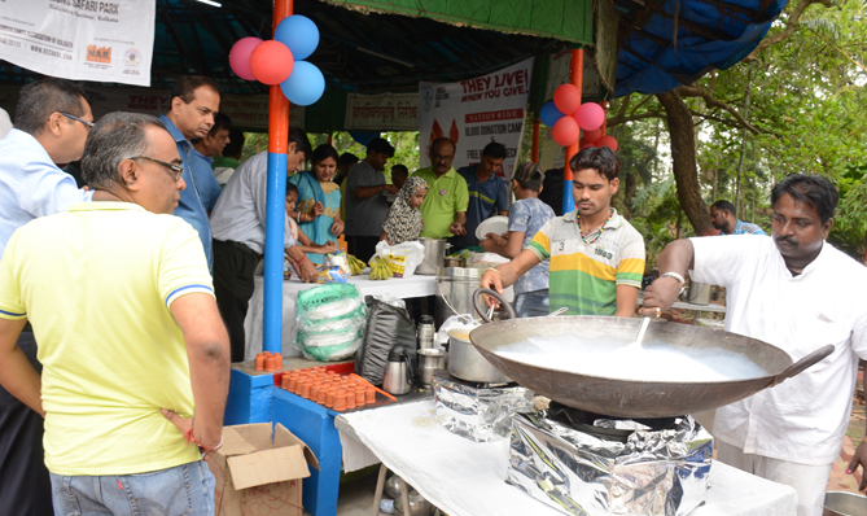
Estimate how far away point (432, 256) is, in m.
4.63
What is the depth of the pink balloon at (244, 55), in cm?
349.2
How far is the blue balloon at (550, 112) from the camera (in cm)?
548.8
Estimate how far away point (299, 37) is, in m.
3.29
